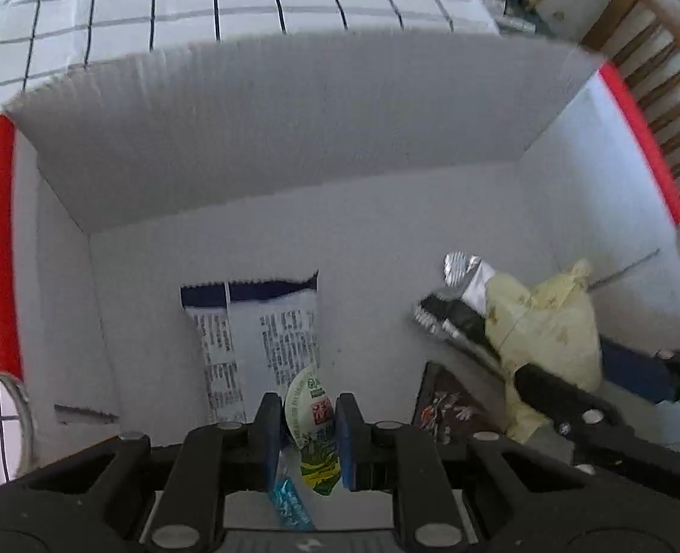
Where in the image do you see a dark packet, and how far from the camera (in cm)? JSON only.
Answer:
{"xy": [445, 408], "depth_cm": 21.3}

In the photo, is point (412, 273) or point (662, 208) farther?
point (412, 273)

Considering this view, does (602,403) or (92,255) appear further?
(92,255)

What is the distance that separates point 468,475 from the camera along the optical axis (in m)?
0.09

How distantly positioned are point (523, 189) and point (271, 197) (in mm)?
166

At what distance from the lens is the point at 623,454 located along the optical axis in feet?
0.37

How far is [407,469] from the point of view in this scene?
0.08 metres

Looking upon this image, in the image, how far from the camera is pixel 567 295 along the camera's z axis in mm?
182

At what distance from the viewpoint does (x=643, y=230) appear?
19.5 cm

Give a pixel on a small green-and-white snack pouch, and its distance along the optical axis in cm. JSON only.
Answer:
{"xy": [313, 438], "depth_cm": 13.7}

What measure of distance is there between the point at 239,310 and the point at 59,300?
8.2cm

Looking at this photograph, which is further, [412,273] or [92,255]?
[412,273]

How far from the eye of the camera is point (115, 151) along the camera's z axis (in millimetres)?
164

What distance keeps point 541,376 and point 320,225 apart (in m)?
0.14

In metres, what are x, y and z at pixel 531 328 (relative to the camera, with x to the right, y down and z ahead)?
(0.083, 0.022, 0.181)

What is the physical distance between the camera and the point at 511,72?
0.20m

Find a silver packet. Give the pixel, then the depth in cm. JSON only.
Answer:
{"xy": [463, 288], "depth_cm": 23.2}

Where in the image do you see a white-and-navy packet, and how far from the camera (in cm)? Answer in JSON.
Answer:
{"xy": [262, 339], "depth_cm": 20.0}

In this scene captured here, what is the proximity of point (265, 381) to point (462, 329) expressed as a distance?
10.0 cm

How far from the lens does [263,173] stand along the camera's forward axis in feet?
0.73

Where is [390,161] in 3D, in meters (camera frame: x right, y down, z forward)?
(0.029, -0.066, 0.249)

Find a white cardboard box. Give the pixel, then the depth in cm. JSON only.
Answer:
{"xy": [289, 120], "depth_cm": 19.0}
